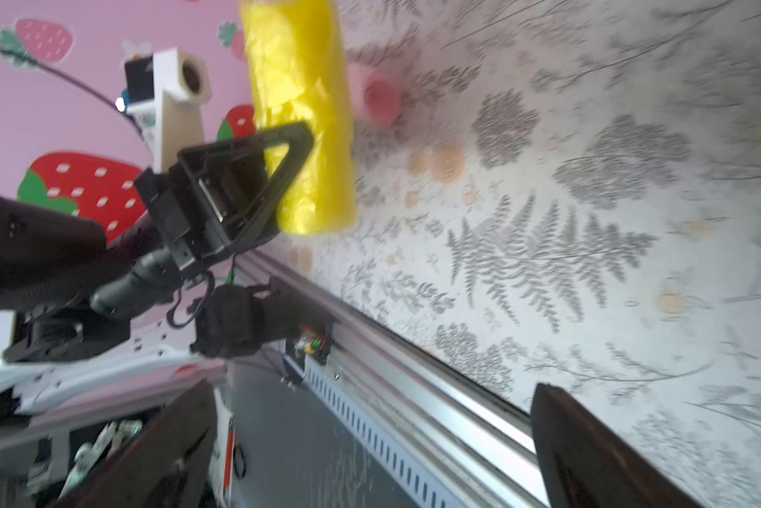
Prompt: fingertips to the yellow roll located at (301,105), forward component along the gripper's pointing direction only? Use a full sentence.
Response: Depth-wise, along the approach, the yellow roll located at (301,105) lies in front of the fingers by 14.0cm.

Prompt: Side offset from my fingertips to the yellow roll located at (301,105)? Use a full sentence.
Response: Measured left/right from the fingertips, the yellow roll located at (301,105) sits 4.1cm left.

Prompt: Figure out the distance from the fingertips to the pink roll located at (376,98). Use a full sentence.
Response: The pink roll located at (376,98) is located 32.1cm from the end effector's fingertips.

Prompt: State the up/down offset of the yellow roll located at (301,105) from the gripper's pointing line in the end effector's frame. Use a full sentence.
Response: The vertical component of the yellow roll located at (301,105)'s offset from the gripper axis, in the wrist image, is 5.4cm up.

